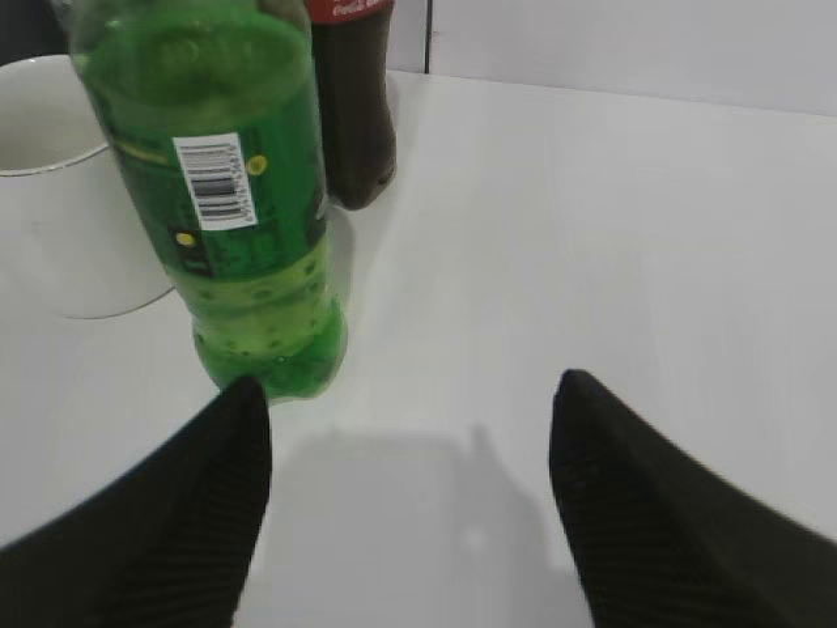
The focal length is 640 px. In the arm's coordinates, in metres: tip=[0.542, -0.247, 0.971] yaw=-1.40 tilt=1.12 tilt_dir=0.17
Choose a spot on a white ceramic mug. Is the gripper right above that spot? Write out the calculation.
White ceramic mug: pixel (76, 249)
Going straight down, the gripper lands at: (413, 592)
Gap right in the picture ≈ -0.126 m
Gap up in the picture ≈ 0.113 m
Picture right, in the arm's axes = (cos(yaw), sin(yaw)) = (cos(-1.40), sin(-1.40)) = (0.170, -0.985)
Picture up, in the arm's axes = (-sin(yaw), cos(yaw)) = (0.985, 0.170)
Move = gap right × picture right + gap up × picture up = -0.126 × (0.170, -0.985) + 0.113 × (0.985, 0.170) = (0.090, 0.143) m
Target = tip + move = (0.542, -0.247) + (0.090, 0.143) = (0.632, -0.104) m
Length of the move = √(0.090² + 0.143²) = 0.169 m
Lined up (within 0.02 m)? 0.169 ≥ 0.02, so no
